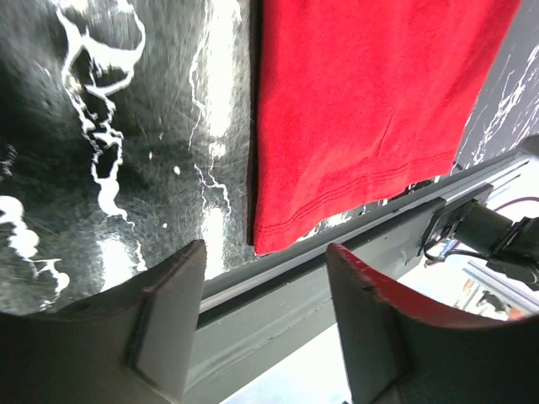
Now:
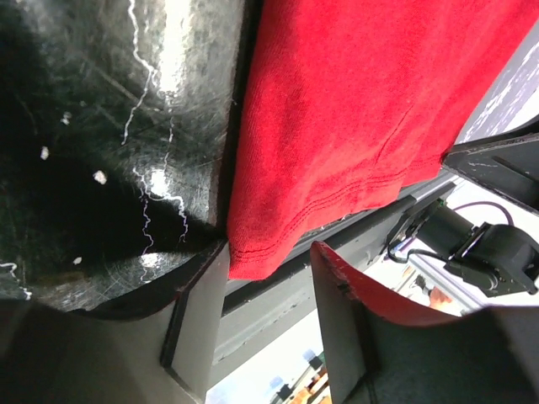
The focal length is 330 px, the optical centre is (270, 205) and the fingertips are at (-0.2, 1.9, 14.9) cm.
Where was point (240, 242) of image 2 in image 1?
[265, 218]
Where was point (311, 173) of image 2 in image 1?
[315, 167]
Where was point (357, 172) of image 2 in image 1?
[361, 168]
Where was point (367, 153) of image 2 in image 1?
[365, 151]
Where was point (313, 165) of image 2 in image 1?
[315, 160]
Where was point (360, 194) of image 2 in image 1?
[369, 187]
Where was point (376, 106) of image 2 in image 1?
[361, 114]
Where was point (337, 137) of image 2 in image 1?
[330, 138]
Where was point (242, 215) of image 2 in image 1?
[265, 198]
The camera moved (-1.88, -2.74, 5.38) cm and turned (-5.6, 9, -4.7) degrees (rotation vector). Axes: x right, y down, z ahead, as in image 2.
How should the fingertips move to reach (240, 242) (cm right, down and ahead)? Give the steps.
In image 1: (265, 218)
Lens distortion: small
Without the rotation = (265, 218) rotated by (5.6, -9, 4.7) degrees = (213, 183)
Shift in y = 183 − 242 = -59 px
Pixels from centre = 183 − 205 = -22 px
Depth = (focal length × move down − pixels from centre × move ahead) / shift = (330 × (-2.74) − (-22) × 5.38) / (-59) = (-904.2 − (-118.36)) / (-59) = -785.84 / (-59) = 13.3 cm
Right of the camera = (x − centre x) × depth / focal length = (240 − 270) × 13.3 / 330 = -1.2 cm
Down from the camera = (y − centre y) × depth / focal length = (242 − 205) × 13.3 / 330 = 1.5 cm
Offset = (right, down, depth) − fingertips = (-1.2, 1.5, 13.3) − (-0.2, 1.9, 14.9) = (-1.0, -0.4, -1.6) cm
Between the fingers? maybe
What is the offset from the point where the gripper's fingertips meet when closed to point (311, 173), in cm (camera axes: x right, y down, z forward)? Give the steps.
In image 1: (315, 167)
Lens distortion: small
Without the rotation = (315, 167) rotated by (5.6, -9, 4.7) degrees = (268, 136)
Shift in x = 268 − 311 = -43 px
Pixels from centre = 268 − 270 = -2 px
Depth = (focal length × move right − pixels from centre × move ahead) / shift = (330 × (-1.88) − (-2) × 5.38) / (-43) = (-620.4 − (-10.76)) / (-43) = -609.64 / (-43) = 14.2 cm
Right of the camera = (x − centre x) × depth / focal length = (311 − 270) × 14.2 / 330 = 1.8 cm
Down from the camera = (y − centre y) × depth / focal length = (173 − 205) × 14.2 / 330 = -1.4 cm
Offset = (right, down, depth) − fingertips = (1.8, -1.4, 14.2) − (-0.2, 1.9, 14.9) = (2.0, -3.3, -0.7) cm
Between the fingers? no
